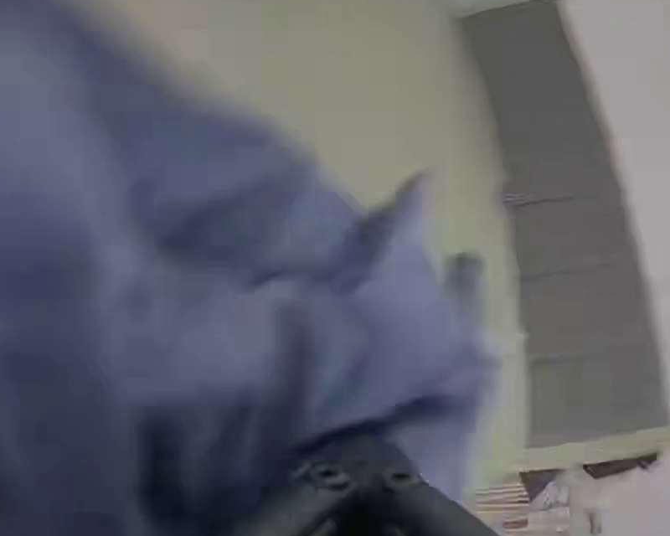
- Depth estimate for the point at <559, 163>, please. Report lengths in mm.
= 923
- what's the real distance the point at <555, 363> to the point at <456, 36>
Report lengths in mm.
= 739
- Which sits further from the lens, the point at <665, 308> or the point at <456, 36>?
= point at <665, 308>
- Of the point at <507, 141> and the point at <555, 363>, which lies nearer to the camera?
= point at <555, 363>
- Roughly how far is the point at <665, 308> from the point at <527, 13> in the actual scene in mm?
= 4558
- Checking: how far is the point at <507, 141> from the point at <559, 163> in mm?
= 130
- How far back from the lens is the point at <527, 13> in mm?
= 1090
